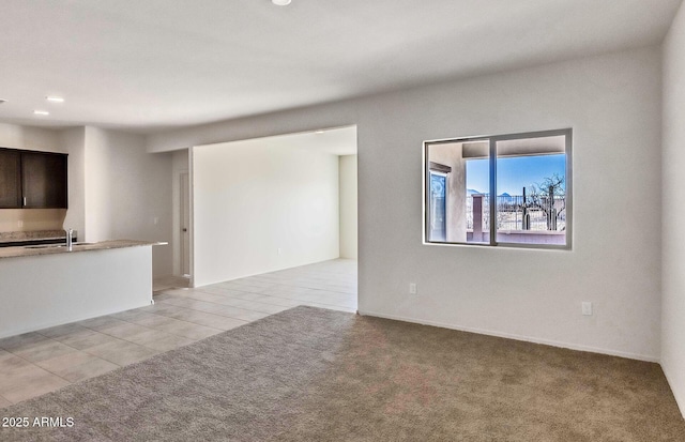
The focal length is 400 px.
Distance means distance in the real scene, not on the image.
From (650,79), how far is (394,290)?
10.3ft

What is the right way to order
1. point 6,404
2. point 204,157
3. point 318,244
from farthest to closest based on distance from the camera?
point 318,244
point 204,157
point 6,404

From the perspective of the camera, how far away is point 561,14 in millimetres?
2789

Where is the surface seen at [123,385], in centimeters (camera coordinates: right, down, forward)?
(-166, 125, 301)

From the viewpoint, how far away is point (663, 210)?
327 centimetres

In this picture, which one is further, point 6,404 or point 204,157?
point 204,157

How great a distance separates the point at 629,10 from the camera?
2730mm

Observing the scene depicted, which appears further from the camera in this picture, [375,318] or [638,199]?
[375,318]

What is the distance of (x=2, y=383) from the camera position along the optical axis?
309cm

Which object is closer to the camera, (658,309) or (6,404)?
(6,404)

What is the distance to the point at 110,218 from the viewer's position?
6.95 metres

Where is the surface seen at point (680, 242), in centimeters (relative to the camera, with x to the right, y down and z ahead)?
(229, 15, 269)

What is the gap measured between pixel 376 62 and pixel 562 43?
1.56 metres

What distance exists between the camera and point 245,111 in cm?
559

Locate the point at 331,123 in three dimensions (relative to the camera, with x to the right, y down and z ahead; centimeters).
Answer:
(-14, -125, 510)

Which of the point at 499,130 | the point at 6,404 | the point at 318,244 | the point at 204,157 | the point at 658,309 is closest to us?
the point at 6,404

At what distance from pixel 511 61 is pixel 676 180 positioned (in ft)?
5.55

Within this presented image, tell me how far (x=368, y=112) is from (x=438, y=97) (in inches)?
34.2

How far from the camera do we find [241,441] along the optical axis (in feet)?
7.50

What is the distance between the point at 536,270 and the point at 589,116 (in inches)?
59.0

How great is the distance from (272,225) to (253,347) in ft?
15.7

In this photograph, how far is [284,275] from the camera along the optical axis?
793 centimetres

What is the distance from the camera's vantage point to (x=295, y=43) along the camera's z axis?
326 cm
